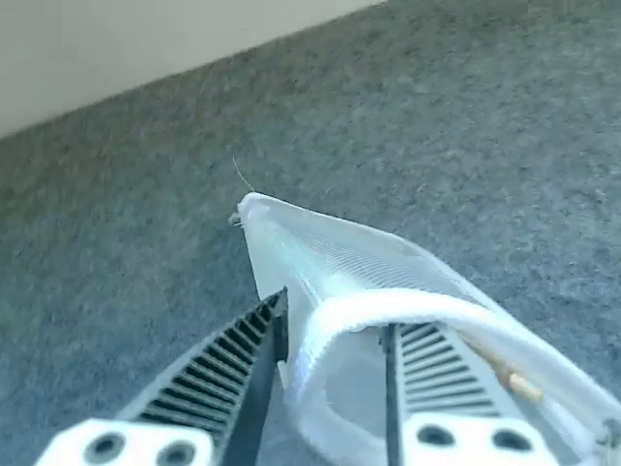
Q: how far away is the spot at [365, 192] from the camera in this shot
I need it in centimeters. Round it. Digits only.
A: 34
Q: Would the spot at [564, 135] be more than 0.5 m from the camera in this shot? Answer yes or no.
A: no
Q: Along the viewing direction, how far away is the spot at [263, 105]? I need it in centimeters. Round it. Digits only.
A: 40
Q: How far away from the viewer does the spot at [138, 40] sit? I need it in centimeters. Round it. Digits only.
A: 41
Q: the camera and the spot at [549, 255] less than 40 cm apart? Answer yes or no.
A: yes
